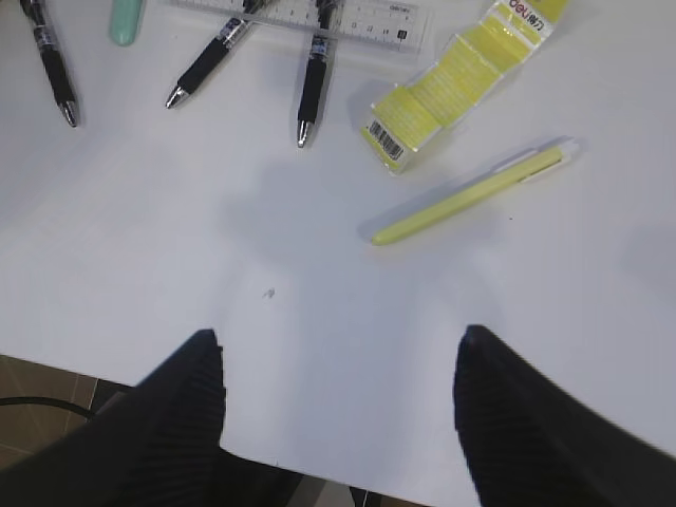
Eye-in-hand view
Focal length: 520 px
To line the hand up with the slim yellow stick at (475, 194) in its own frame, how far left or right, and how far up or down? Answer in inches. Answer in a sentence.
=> To line the gripper up with the slim yellow stick at (475, 194) in its own frame, it should move 3.3 in to the right and 1.1 in down.
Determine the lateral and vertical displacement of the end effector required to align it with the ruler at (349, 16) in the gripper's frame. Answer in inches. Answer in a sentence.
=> In the gripper frame, pointing the fingers straight at the ruler at (349, 16) calls for a shift of 0.5 in to the right and 2.5 in up.
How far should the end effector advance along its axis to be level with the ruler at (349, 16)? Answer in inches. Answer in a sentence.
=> Ignoring sideways offset, the ruler at (349, 16) is ahead of the fingertips along the gripper's pointing direction by 9.7 in.
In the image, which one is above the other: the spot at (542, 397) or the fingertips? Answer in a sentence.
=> In the image, the fingertips are above the spot at (542, 397).
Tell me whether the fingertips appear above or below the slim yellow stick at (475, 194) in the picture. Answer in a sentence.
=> In the picture, the fingertips are below the slim yellow stick at (475, 194).
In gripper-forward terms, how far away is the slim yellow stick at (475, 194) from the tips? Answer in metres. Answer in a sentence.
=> Projected onto the approach axis, the distance from the fingertips to the slim yellow stick at (475, 194) comes to 0.176 m.
